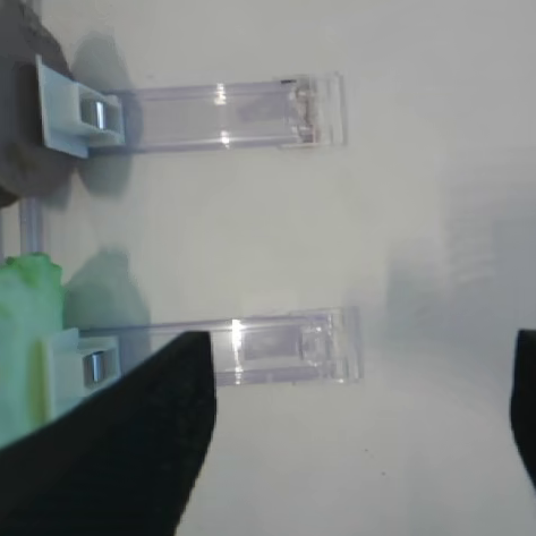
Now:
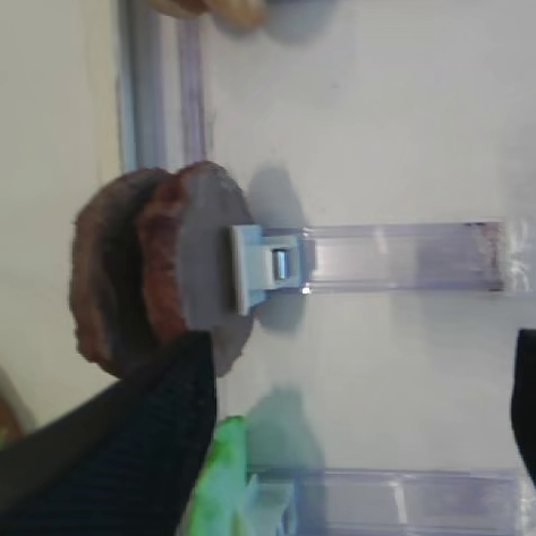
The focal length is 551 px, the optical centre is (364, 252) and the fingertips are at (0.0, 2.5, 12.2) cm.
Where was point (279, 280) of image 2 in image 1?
[92, 125]
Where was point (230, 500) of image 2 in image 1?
[32, 325]
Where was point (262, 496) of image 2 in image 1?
[82, 346]
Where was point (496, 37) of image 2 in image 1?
out of view
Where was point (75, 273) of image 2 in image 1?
out of view
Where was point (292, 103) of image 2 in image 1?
out of view
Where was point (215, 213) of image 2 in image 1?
[18, 45]
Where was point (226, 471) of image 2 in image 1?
[24, 290]
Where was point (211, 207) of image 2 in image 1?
[12, 37]
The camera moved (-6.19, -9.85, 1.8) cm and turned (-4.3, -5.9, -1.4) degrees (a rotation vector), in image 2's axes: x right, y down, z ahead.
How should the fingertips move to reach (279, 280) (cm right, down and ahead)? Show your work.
Same point in image 1: (92, 125)
Lens distortion: small
Without the rotation = (92, 125) rotated by (4.3, 5.9, 1.4) degrees = (158, 81)
Shift in y = 81 - 280 = -199 px
Pixels from centre = 81 - 252 = -171 px
Depth = (focal length * move down - pixels from centre * move ahead) / shift = (551 * (-9.85) - (-171) * 1.8) / (-199) = (-5427.35 - (-307.8)) / (-199) = -5119.55 / (-199) = 25.7 cm
Right of the camera = (x - centre x) * depth / focal length = (279 - 364) * 25.7 / 551 = -4.0 cm
Down from the camera = (y - centre y) * depth / focal length = (280 - 252) * 25.7 / 551 = 1.3 cm
Offset = (right, down, depth) - fingertips = (-4.0, 1.3, 25.7) - (0.0, 2.5, 12.2) = (-4.0, -1.2, 13.5) cm
If I closed now, would that point be between the fingertips? no
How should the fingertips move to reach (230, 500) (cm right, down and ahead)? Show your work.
Same point in image 1: (32, 325)
Lens distortion: small
Without the rotation = (32, 325) rotated by (4.3, 5.9, 1.4) degrees = (106, 273)
Shift in y = 273 - 500 = -227 px
Pixels from centre = 273 - 252 = 21 px
Depth = (focal length * move down - pixels from centre * move ahead) / shift = (551 * (-9.85) - 21 * 1.8) / (-227) = (-5427.35 - 37.8) / (-227) = -5465.15 / (-227) = 24.1 cm
Right of the camera ~ -5.8 cm
Down from the camera ~ 10.7 cm
Offset = (right, down, depth) - fingertips = (-5.8, 10.7, 24.1) - (0.0, 2.5, 12.2) = (-5.8, 8.2, 11.9) cm
If I closed now, would that point be between the fingertips? no
